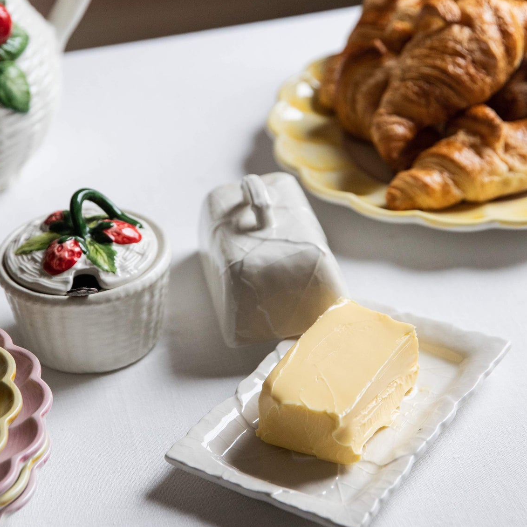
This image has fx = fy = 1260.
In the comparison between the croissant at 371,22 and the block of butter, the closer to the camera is the block of butter.
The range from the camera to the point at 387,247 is 781 mm.
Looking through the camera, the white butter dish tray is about 606 mm away.
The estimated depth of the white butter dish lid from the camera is 673 mm.
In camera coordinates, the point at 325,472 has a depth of 598 mm.
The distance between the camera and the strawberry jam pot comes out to 655 mm.
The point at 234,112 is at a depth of 960 mm.
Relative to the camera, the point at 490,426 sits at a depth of 638 mm.
